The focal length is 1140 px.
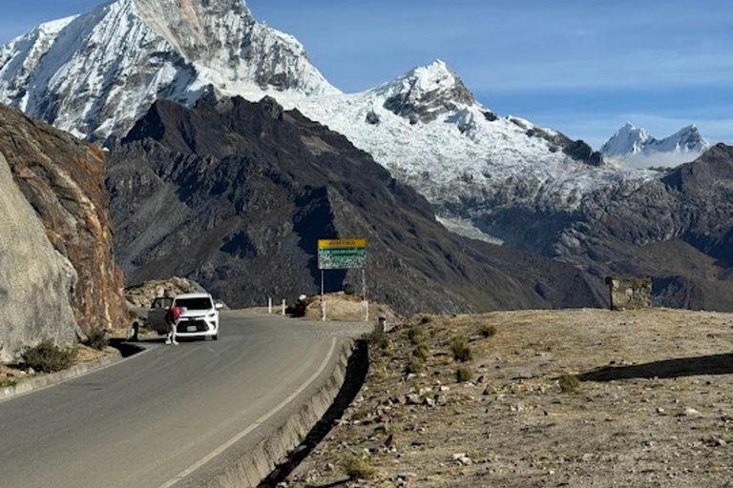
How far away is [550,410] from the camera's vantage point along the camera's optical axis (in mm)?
17531

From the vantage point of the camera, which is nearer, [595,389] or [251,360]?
[595,389]

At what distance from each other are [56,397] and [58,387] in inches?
85.7

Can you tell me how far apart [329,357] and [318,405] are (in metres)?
10.0

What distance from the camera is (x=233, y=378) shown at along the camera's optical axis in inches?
1020

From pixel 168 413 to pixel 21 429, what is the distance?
2828mm

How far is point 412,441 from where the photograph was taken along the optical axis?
15.7 m

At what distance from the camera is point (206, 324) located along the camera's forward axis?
40.0 m

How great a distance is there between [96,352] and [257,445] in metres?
18.5

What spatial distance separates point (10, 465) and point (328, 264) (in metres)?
56.1

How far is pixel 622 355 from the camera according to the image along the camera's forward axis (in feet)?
82.5

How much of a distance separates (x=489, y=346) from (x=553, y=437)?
49.8ft

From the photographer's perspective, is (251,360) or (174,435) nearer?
(174,435)

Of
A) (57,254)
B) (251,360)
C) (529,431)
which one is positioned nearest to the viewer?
(529,431)

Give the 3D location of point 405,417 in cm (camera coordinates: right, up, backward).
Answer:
(63, -283, -1847)

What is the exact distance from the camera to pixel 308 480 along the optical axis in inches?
535

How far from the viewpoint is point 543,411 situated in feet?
57.4

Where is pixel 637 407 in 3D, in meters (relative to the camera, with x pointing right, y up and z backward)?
(4.03, -2.44, -16.92)

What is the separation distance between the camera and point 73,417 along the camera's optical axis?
62.0 feet

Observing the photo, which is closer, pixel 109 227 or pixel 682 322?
pixel 682 322

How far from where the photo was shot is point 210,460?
15039 millimetres

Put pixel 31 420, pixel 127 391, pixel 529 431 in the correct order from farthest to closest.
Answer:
pixel 127 391 → pixel 31 420 → pixel 529 431

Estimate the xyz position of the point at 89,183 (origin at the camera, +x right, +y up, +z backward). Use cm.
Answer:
(-1318, 288, -5403)
